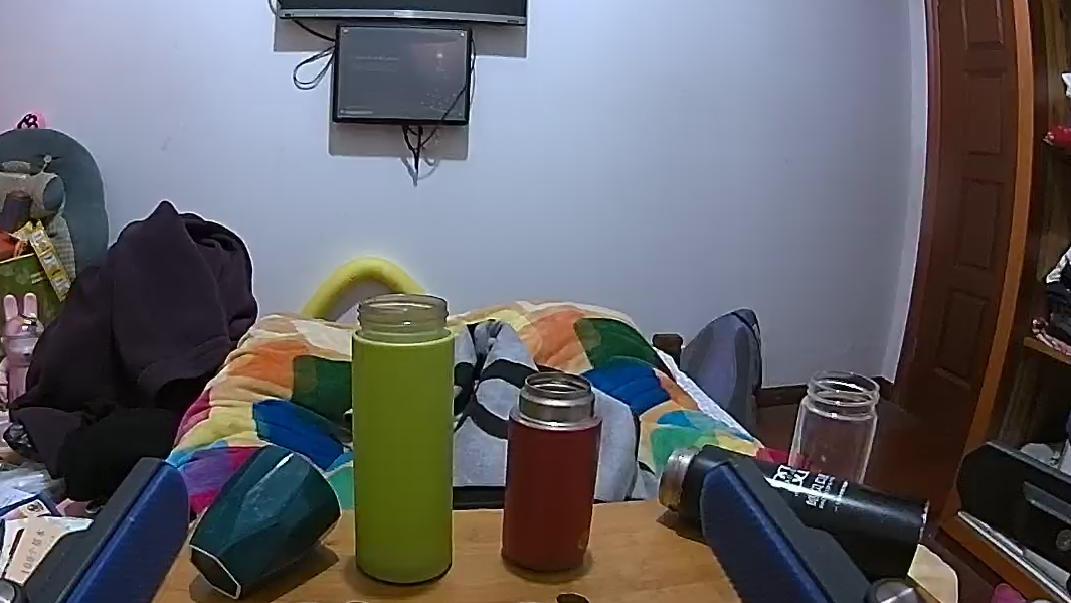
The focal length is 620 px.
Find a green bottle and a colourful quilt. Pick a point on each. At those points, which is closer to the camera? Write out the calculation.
Green bottle: pixel (404, 343), depth ≈ 34.0 cm
Colourful quilt: pixel (282, 390), depth ≈ 87.1 cm
Depths: 34.0 < 87.1
Closer: green bottle
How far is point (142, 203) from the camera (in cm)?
176.1
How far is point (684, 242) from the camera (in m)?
1.953
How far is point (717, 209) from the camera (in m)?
1.940
